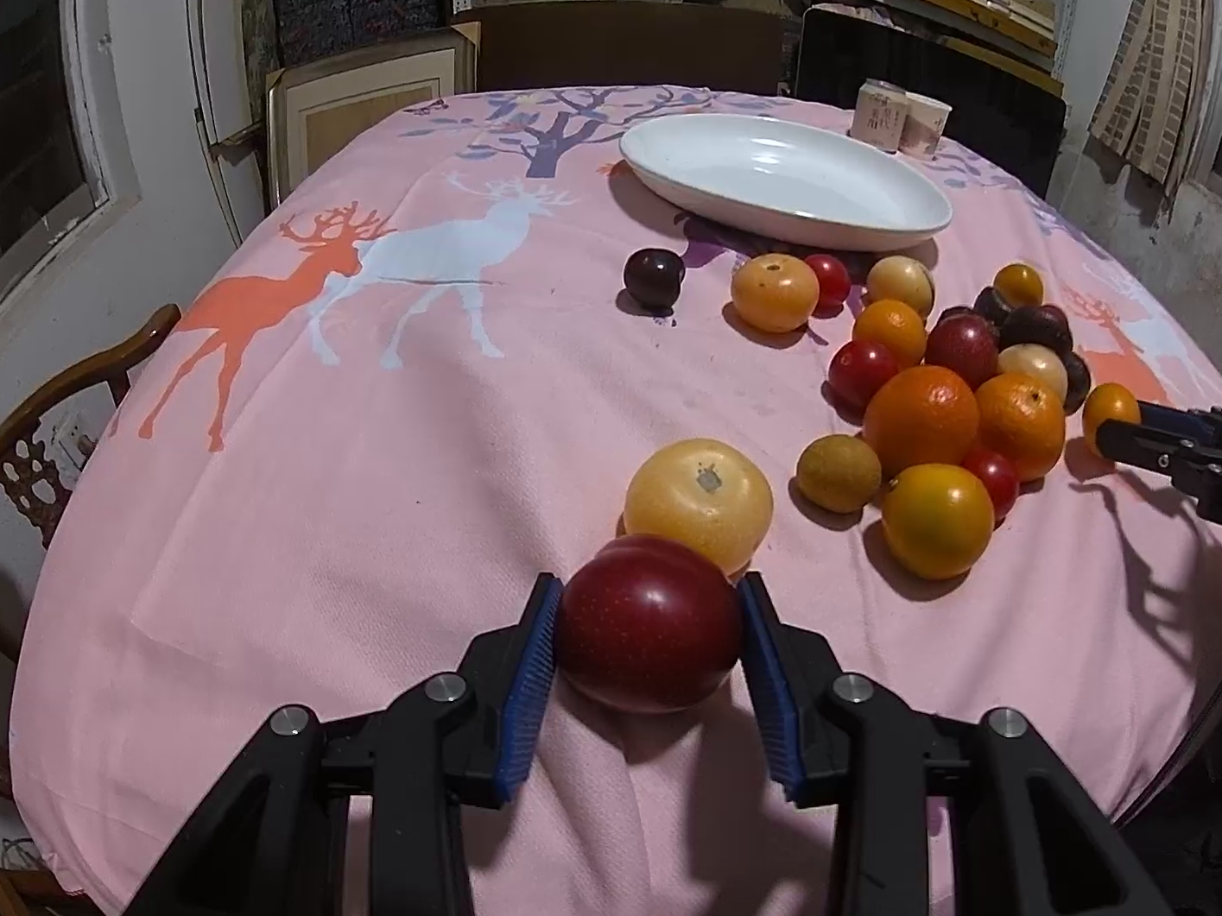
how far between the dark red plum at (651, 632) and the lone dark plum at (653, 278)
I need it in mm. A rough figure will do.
183 mm.
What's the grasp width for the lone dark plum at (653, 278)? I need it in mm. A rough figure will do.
29 mm.
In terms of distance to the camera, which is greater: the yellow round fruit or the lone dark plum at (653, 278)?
The lone dark plum.
